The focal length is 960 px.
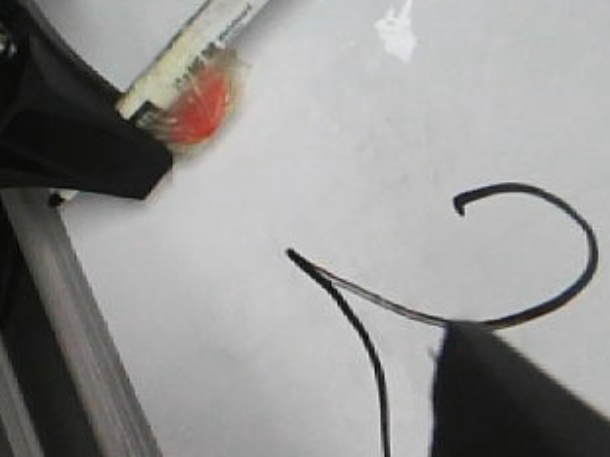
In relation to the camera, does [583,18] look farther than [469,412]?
Yes

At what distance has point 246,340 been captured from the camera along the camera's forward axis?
0.322m

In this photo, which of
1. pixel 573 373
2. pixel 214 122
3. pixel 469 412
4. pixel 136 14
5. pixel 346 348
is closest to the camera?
pixel 469 412

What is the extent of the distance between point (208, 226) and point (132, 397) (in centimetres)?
6.5

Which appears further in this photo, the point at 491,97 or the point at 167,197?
the point at 167,197

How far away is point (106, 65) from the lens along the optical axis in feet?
1.199

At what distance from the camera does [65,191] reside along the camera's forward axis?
35.0cm

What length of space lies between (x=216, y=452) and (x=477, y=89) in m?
0.143

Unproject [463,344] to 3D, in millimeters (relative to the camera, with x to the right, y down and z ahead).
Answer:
(17, 13, 112)

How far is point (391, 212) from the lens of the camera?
306 millimetres

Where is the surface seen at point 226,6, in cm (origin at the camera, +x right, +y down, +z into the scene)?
(-2.6, -7.4, 31.4)

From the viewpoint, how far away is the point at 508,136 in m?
0.292

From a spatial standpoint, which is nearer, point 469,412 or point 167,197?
point 469,412

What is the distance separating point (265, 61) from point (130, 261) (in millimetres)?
87

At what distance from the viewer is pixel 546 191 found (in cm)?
28.6

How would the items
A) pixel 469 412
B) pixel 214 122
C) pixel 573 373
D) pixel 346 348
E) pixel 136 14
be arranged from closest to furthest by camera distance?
pixel 469 412
pixel 573 373
pixel 346 348
pixel 214 122
pixel 136 14

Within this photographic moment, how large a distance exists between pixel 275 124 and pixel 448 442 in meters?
0.228

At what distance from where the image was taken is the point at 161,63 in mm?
318

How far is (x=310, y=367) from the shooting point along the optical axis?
31.1 centimetres

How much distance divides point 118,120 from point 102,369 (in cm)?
9.2

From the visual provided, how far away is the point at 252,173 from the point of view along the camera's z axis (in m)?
0.329

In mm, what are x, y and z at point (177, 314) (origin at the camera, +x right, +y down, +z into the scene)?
(-44, 30, 335)
